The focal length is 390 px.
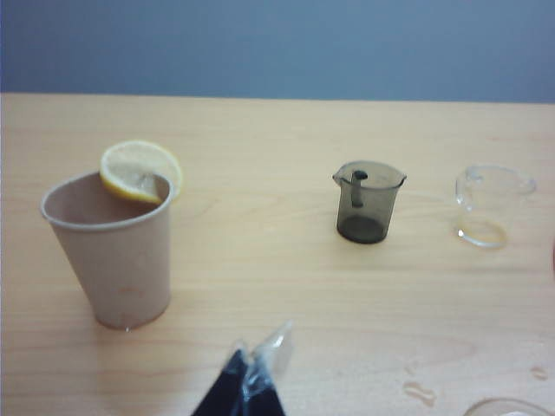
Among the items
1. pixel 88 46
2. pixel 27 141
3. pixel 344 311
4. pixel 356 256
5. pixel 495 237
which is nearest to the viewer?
pixel 344 311

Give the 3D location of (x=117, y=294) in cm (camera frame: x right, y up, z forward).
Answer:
(-10.6, -5.4, 25.1)

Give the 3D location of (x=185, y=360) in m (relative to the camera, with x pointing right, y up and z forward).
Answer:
(-0.065, -0.098, 0.257)

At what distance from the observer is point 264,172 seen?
48.5 cm

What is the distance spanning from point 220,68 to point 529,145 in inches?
20.47

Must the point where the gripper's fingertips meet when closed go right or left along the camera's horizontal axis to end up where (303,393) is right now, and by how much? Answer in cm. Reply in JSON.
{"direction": "right", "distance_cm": 2.1}

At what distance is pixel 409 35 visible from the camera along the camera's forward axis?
0.696 metres

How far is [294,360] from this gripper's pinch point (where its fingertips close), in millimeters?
177

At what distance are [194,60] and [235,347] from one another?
570mm

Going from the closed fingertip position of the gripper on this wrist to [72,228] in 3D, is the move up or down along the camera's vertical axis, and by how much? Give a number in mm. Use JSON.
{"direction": "up", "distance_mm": 27}

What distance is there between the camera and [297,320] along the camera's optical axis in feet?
0.948

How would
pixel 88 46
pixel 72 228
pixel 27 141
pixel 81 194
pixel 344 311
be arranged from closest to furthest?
pixel 72 228
pixel 81 194
pixel 344 311
pixel 27 141
pixel 88 46

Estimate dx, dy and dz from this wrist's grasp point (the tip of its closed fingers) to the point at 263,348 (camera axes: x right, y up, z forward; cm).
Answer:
(-0.5, -5.7, 17.2)

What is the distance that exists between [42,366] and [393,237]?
11.76 inches

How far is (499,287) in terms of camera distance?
1.079ft

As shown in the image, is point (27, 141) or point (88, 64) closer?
point (27, 141)

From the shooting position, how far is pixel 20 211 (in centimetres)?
39.2

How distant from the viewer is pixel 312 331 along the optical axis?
11.06 inches

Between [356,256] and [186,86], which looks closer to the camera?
[356,256]

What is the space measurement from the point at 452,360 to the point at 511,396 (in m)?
0.038

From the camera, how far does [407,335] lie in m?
0.281

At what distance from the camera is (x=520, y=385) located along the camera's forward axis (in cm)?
25.1

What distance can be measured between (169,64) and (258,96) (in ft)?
0.544

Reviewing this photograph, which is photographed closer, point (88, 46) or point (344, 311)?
point (344, 311)

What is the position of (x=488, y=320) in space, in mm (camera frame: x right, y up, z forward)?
(153, -83, 297)

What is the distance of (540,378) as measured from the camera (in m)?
0.256

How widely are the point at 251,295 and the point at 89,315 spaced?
116mm
